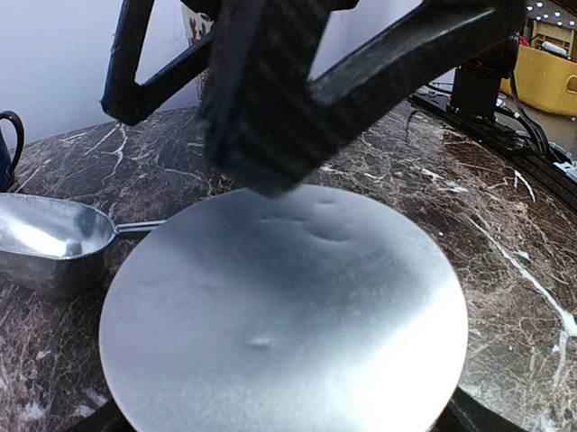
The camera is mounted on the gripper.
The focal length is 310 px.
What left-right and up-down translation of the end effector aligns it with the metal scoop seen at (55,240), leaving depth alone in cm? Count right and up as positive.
-12.7, 1.9

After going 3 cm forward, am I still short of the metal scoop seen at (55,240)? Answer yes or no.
yes

